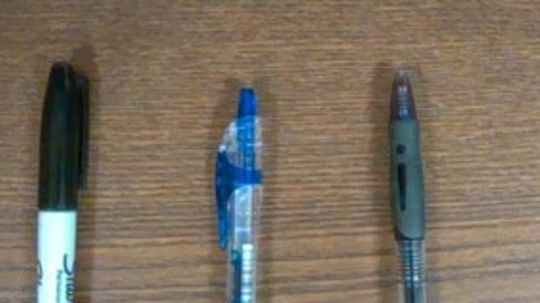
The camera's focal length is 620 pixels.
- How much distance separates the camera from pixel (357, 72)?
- 0.217 metres
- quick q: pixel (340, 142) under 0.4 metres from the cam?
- Yes
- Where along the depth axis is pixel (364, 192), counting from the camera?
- 0.214 metres
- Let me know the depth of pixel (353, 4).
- 0.219 metres
